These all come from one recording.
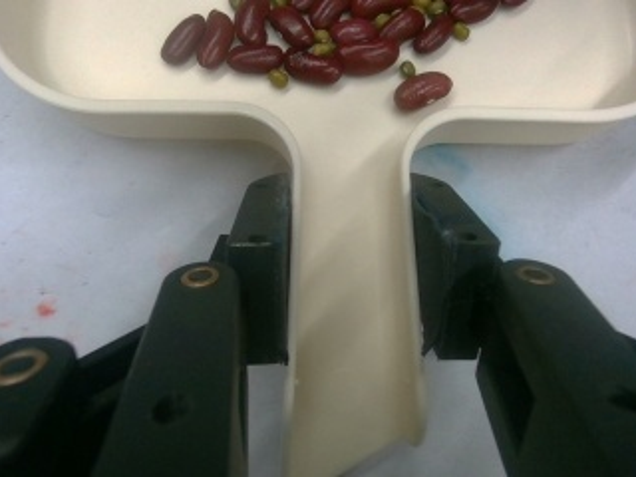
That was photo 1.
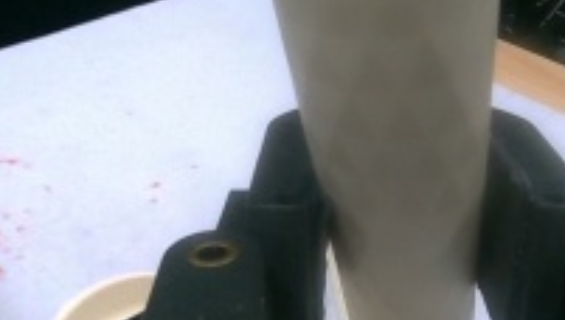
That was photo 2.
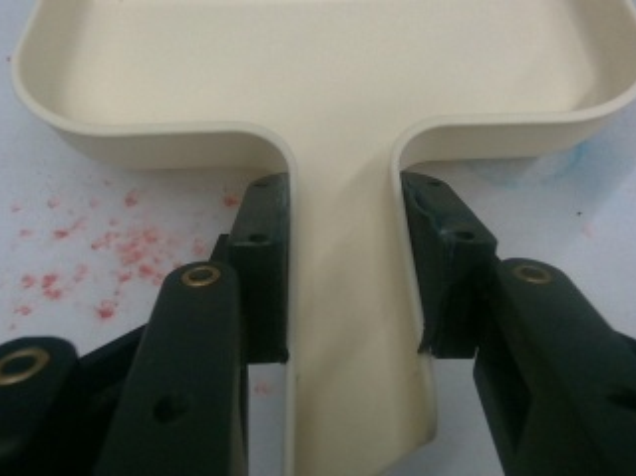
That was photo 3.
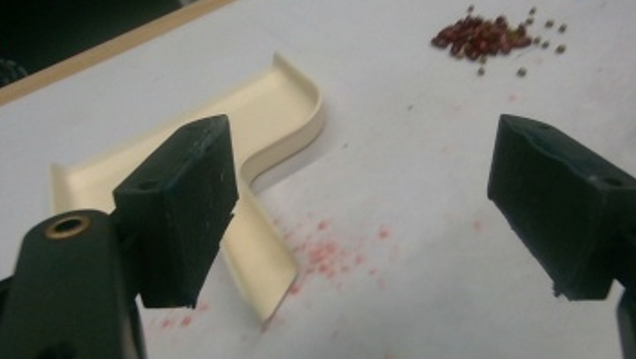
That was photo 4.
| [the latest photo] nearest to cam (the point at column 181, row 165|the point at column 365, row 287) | point at column 181, row 165 |
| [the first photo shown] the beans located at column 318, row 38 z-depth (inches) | 4.2 |
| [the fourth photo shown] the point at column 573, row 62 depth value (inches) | 9.7 |
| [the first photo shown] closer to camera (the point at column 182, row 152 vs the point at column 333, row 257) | point at column 333, row 257 |
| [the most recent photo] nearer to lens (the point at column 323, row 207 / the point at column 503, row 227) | point at column 503, row 227 |
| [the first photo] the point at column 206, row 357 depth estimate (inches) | 1.8 |
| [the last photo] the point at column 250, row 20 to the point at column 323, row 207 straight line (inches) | 9.9 |
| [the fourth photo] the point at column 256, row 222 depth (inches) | 8.5 |
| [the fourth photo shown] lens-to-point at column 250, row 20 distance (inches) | 15.1 |
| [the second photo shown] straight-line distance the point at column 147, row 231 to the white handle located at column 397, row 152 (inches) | 9.5 |
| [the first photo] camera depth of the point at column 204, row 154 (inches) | 4.6 |
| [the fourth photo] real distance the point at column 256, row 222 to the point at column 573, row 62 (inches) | 9.0 |
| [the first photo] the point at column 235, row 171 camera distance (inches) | 4.6 |
